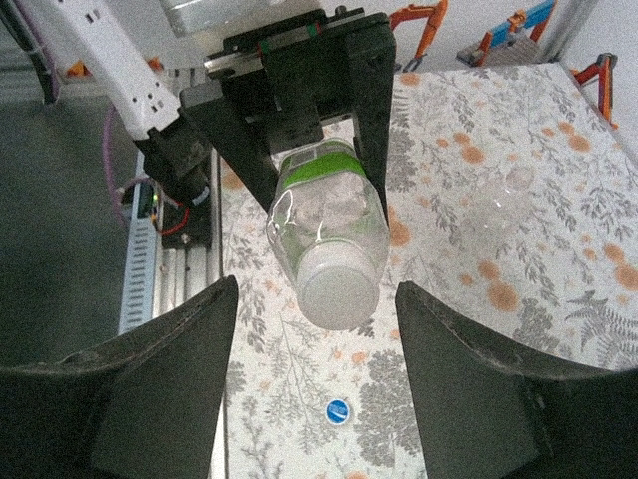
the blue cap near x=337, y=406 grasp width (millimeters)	29
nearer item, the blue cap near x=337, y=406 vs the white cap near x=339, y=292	white cap
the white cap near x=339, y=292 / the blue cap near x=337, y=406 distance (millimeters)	348
